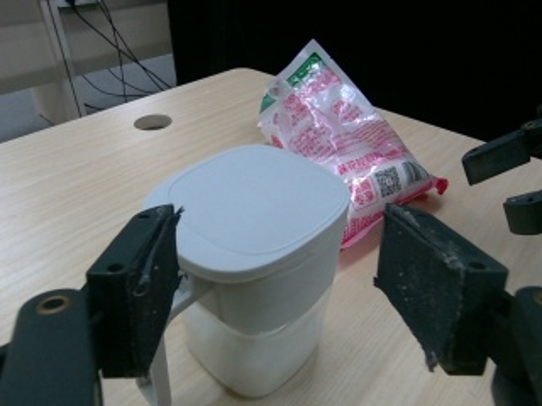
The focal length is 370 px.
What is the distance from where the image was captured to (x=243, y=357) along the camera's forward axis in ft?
0.60

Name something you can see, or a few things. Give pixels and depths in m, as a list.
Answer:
- container [256, 254]: 0.137 m

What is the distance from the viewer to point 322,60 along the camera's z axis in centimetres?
39.8

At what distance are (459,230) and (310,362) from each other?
19.1 cm

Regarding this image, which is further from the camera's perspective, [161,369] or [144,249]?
[161,369]

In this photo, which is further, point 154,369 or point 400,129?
point 400,129

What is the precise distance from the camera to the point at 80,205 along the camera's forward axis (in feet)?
1.09

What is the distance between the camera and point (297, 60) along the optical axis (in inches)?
15.90

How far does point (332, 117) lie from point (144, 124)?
25.0cm

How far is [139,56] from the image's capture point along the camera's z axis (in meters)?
1.70

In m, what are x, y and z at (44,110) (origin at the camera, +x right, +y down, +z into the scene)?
(-1.166, -0.476, 1.821)

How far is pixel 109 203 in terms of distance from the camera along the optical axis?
33.5 cm

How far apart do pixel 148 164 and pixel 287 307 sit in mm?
286

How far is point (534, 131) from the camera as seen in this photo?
9.85 inches

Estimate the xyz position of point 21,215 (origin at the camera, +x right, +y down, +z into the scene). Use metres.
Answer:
(-0.224, 0.011, 0.316)

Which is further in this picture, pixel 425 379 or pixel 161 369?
pixel 425 379

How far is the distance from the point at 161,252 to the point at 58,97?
183.3 cm

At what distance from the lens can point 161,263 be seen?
85mm
